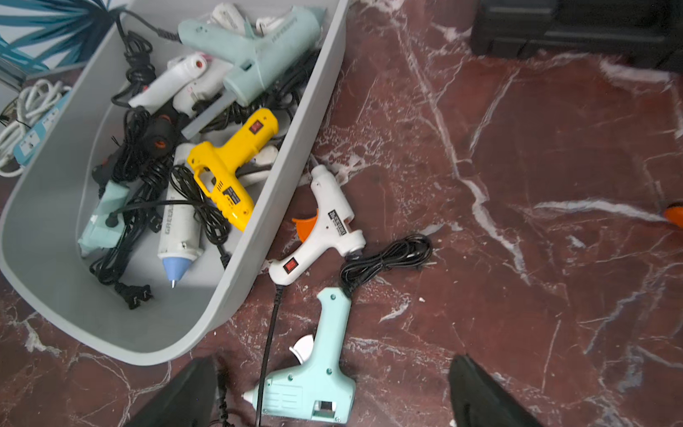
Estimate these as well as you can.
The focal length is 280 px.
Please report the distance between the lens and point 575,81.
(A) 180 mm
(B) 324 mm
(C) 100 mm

(B)

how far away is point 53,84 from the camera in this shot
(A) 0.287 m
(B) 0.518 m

(B)

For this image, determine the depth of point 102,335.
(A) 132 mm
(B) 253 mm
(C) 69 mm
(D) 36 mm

(B)

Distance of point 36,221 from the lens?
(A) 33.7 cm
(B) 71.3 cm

(A)

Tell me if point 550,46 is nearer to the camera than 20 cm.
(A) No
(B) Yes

(A)

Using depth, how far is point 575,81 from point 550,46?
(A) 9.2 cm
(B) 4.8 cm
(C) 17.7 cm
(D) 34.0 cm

(B)

